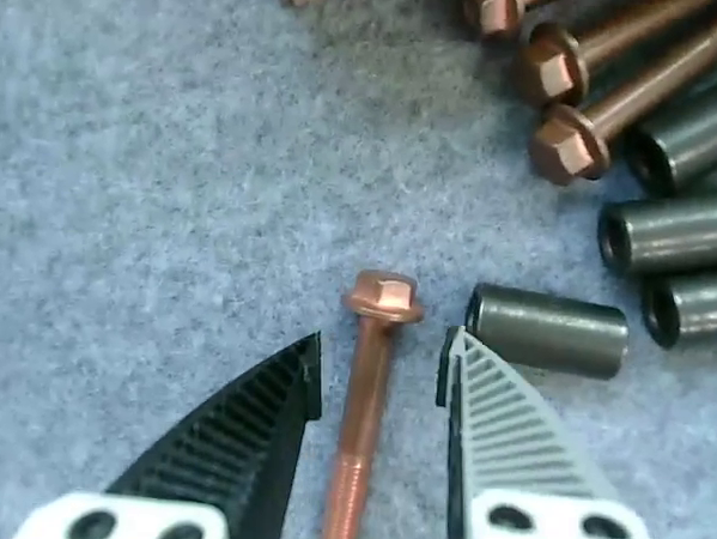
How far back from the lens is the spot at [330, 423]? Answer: About 13.7 centimetres
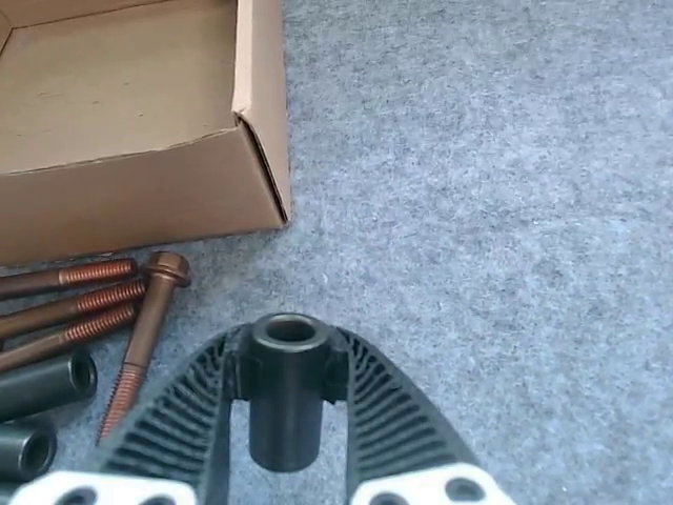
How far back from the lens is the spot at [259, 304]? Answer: About 18.7 centimetres
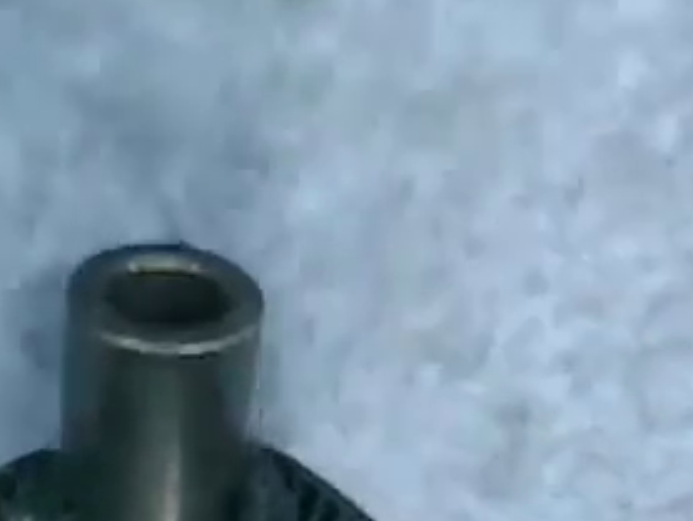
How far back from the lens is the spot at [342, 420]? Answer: About 11.6 centimetres
